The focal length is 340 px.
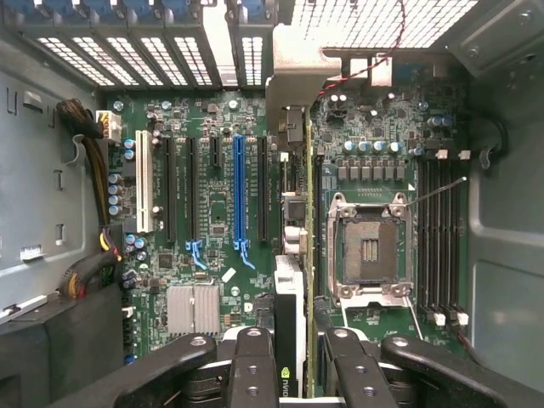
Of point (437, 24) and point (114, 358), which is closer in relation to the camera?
point (437, 24)

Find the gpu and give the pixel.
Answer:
(292, 297)

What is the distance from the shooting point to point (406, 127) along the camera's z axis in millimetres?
299

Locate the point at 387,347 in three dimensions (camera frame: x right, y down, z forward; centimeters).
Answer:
(3.4, 4.1, 9.9)

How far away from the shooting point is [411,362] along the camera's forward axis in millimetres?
92

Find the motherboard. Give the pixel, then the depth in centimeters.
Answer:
(212,222), 29.7 centimeters

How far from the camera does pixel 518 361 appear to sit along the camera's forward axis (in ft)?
0.813

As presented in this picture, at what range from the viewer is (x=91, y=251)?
27.6 cm

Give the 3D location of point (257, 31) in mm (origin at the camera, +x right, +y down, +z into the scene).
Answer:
(-8, -102, 192)

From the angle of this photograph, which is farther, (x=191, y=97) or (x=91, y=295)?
(x=191, y=97)

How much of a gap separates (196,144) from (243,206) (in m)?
0.069

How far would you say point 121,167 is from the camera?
0.292 meters

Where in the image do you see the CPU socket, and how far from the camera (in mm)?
[370, 246], 300 mm

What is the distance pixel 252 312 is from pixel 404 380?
0.218m

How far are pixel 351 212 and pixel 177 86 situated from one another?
18.5cm

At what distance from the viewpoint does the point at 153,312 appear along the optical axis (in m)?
0.297

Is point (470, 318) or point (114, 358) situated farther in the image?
point (470, 318)

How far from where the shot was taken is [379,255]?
299mm

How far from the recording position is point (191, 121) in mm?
294

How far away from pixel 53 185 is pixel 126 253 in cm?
8.8
